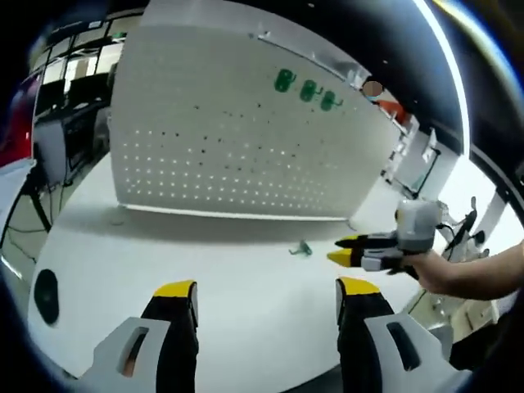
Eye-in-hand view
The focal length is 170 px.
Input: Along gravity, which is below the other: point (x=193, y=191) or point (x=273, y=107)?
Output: Point (x=193, y=191).
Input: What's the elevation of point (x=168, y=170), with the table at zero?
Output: 4.2in.
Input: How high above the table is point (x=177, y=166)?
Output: 4.6in.
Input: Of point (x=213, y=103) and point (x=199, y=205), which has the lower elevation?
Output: Point (x=199, y=205).
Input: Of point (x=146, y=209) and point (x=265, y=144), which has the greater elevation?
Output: Point (x=265, y=144).
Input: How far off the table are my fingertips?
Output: 6.7in.
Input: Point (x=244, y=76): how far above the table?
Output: 11.9in.
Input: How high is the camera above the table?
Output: 10.9in.
